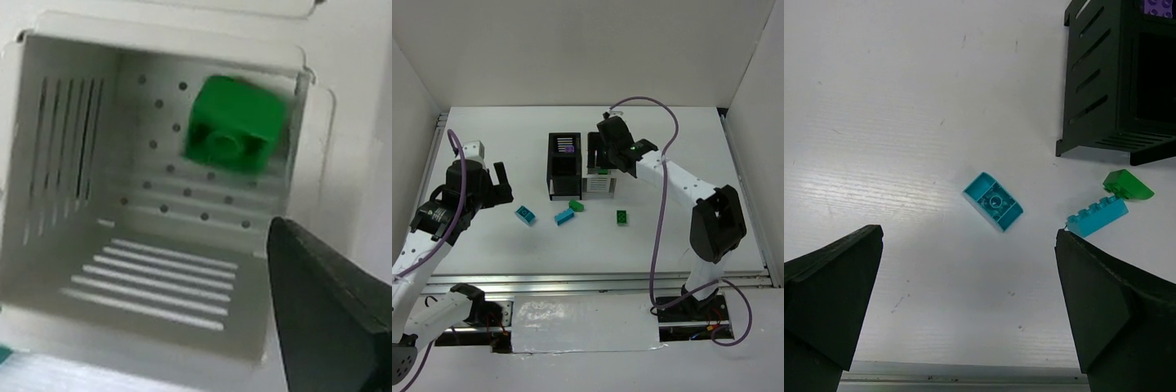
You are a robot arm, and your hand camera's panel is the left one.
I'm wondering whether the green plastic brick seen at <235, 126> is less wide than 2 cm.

No.

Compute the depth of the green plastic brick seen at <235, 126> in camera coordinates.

24.1 cm.

